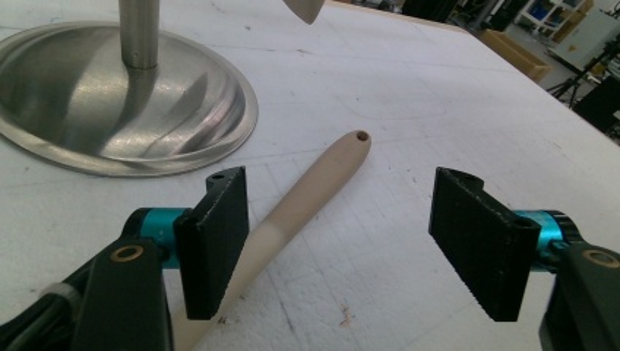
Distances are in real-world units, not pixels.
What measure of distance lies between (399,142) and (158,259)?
0.742 feet

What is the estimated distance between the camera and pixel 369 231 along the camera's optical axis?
182 millimetres

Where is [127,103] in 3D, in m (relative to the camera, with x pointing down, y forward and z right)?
(-0.039, 0.171, -0.098)

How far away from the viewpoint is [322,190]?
0.172m

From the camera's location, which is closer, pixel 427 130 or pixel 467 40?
pixel 427 130

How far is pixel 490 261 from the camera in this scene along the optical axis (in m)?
0.075

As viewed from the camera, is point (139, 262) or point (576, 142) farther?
point (576, 142)

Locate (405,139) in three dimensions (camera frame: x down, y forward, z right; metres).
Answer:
(-0.029, 0.264, 0.081)

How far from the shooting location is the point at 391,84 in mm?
329

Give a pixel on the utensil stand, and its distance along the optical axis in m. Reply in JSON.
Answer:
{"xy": [110, 110], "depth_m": 0.165}

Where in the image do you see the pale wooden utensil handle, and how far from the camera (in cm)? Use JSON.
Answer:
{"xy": [312, 198], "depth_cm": 16.5}

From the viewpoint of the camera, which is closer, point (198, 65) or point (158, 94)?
point (158, 94)

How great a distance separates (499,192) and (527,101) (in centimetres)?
29.3

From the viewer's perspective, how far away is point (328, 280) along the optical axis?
152mm

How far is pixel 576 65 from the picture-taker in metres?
4.111

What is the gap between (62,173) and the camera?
0.141 m

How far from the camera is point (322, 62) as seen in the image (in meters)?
0.308

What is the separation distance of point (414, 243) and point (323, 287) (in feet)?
0.228

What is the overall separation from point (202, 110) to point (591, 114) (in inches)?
123.73
